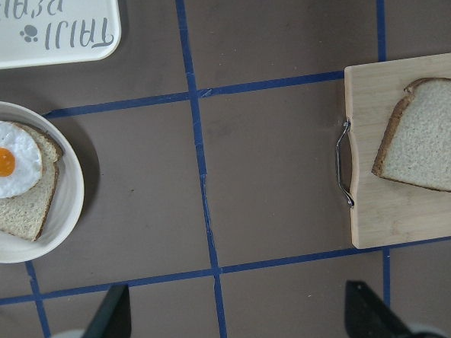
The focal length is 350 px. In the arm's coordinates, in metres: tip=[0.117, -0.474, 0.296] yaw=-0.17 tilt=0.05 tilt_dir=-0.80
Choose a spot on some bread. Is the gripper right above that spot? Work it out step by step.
Bread: at (421, 136)
Spot straight below the gripper: (209, 175)
Error right in the picture ≈ 0.259 m
Error up in the picture ≈ 0.046 m
Picture right, in the arm's axes = (cos(yaw), sin(yaw)) = (cos(-0.17), sin(-0.17)) = (0.986, -0.169)
Picture up, in the arm's axes = (-sin(yaw), cos(yaw)) = (0.169, 0.986)
Move = error right · picture right + error up · picture up = 0.259 · (0.986, -0.169) + 0.046 · (0.169, 0.986) = (0.263, 0.002) m
New position = tip + move = (0.117, -0.474) + (0.263, 0.002) = (0.380, -0.472) m
Distance to move = √(0.263² + 0.002²) = 0.263 m
Lined up (within 0.02 m)? 0.263 ≥ 0.02, so no
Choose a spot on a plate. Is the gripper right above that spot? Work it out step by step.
Plate: at (75, 200)
Spot straight below the gripper: (209, 175)
Error right in the picture ≈ -0.165 m
Error up in the picture ≈ -0.024 m
Picture right, in the arm's axes = (cos(yaw), sin(yaw)) = (cos(-0.17), sin(-0.17)) = (0.986, -0.169)
Picture up, in the arm's axes = (-sin(yaw), cos(yaw)) = (0.169, 0.986)
Move = error right · picture right + error up · picture up = -0.165 · (0.986, -0.169) + (-0.024) · (0.169, 0.986) = (-0.167, 0.004) m
New position = tip + move = (0.117, -0.474) + (-0.167, 0.004) = (-0.050, -0.470) m
Distance to move = √((-0.167)² + 0.004²) = 0.167 m
Lined up (within 0.02 m)? 0.167 ≥ 0.02, so no
